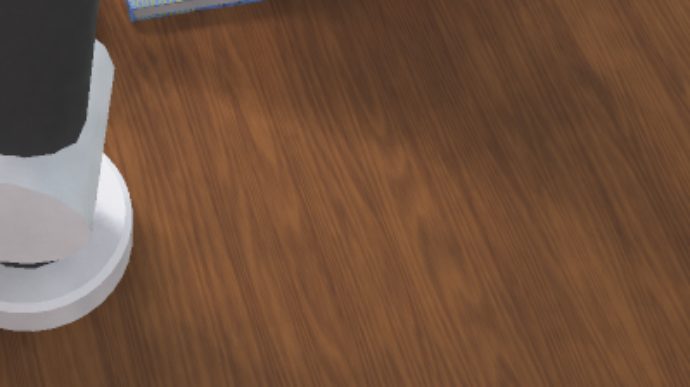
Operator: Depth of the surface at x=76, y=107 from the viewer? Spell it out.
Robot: Fifty-nine centimetres.
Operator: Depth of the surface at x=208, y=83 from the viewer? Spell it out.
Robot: Eighty-two centimetres.
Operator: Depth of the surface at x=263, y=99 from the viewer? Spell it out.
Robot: Eighty-two centimetres.
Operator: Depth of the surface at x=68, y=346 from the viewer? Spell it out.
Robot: Seventy-three centimetres.
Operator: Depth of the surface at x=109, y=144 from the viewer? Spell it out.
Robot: Seventy-nine centimetres.
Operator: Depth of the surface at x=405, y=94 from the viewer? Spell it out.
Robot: Eighty-four centimetres.
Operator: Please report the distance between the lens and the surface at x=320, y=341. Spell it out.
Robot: Seventy-five centimetres.
